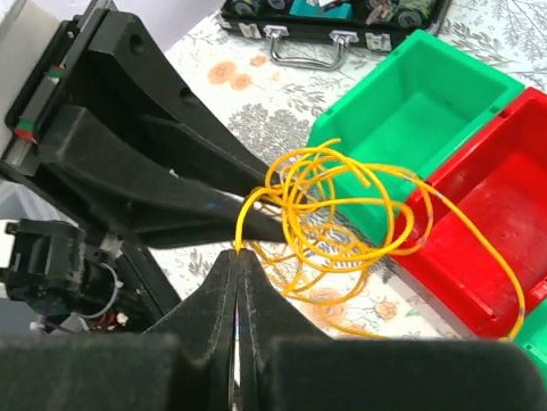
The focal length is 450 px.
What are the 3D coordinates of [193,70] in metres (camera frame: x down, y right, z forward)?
(-0.199, -0.117, 0.648)

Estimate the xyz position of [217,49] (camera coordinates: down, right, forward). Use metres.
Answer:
(-0.229, -0.082, 0.649)

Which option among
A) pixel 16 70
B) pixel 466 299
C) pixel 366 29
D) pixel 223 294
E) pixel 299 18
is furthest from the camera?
pixel 299 18

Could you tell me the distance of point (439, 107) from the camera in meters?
0.49

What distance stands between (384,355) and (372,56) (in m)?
0.57

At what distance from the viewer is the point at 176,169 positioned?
0.21m

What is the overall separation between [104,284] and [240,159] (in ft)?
1.16

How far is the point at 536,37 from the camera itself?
19.56 inches

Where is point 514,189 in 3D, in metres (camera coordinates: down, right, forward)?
(-0.015, 0.225, 0.432)

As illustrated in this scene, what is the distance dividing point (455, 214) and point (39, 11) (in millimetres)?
391

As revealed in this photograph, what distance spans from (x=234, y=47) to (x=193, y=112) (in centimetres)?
48.6

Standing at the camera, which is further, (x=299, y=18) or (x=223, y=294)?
(x=299, y=18)

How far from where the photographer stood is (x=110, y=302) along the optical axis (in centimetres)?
49.6

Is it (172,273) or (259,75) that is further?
(259,75)

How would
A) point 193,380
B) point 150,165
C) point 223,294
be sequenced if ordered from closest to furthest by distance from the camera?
point 193,380
point 223,294
point 150,165

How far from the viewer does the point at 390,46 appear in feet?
1.73

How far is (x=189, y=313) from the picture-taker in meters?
0.09

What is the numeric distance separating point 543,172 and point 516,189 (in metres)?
0.03

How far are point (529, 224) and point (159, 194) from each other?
0.36 meters

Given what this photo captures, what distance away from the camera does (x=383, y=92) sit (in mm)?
466

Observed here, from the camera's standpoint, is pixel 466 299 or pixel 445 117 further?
pixel 445 117

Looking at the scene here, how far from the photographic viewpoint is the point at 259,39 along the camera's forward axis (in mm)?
629

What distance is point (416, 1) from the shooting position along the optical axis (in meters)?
0.51
